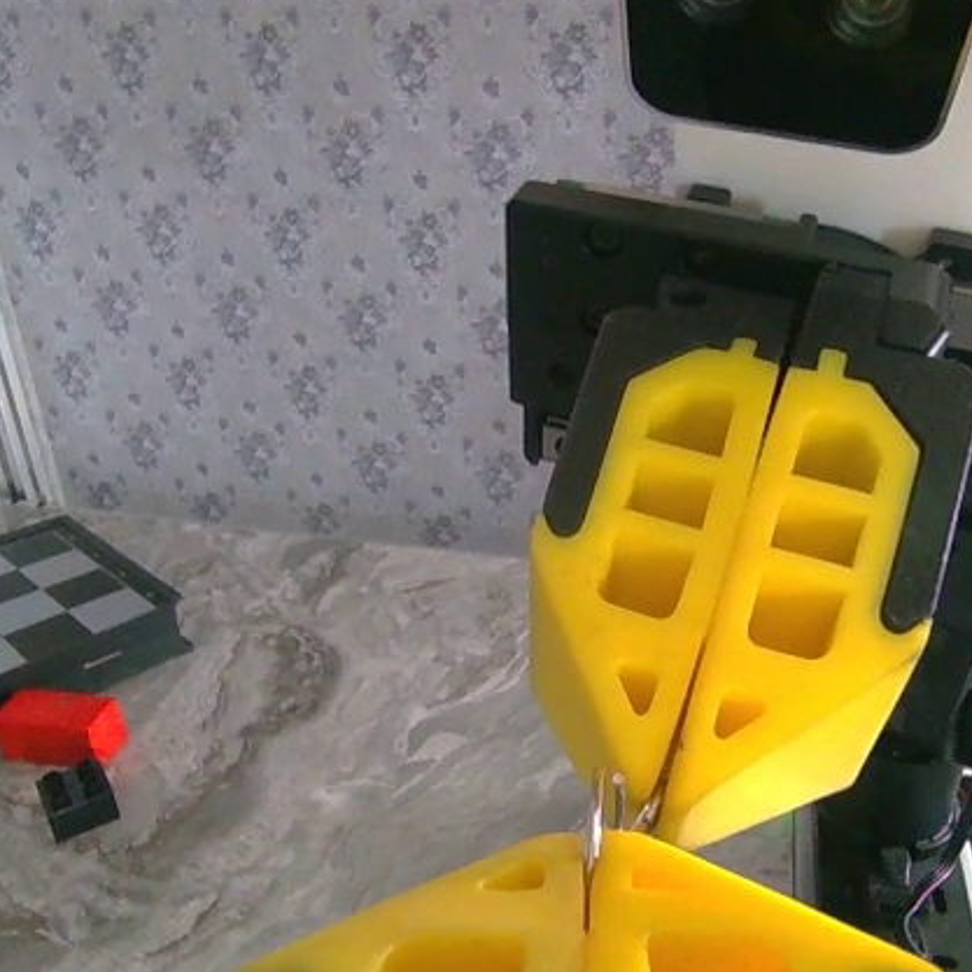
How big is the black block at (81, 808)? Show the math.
Real span ≈ 3.4 cm
Opposite edges: (67, 770), (90, 831)
Span in the image = √((90 - 67)² + (831 - 770)²) = 65 px
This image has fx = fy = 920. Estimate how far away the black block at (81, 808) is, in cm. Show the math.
Depth = focal length × real span / span in the image = 920 × 3.4 / 65 = 48.1 cm
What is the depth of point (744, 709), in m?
0.11
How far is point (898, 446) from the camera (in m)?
0.12
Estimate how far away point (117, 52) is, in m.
0.70
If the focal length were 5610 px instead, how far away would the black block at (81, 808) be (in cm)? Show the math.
Depth = focal length × real span / span in the image = 5610 × 3.4 / 65 = 293.4 cm
